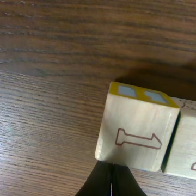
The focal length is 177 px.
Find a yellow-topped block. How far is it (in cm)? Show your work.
Location: (136, 128)
Edge pixels: (102, 119), (171, 135)
Span in the image = sqrt((171 - 102)^2 + (135 - 119)^2) = 71 px
Physical span: about 2.9 cm
Depth = focal length * physical span / span in the image = 177 * 2.9 / 71 = 7.2 cm
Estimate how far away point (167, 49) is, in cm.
9.4
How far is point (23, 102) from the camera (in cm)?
10.7
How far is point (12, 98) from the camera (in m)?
0.107
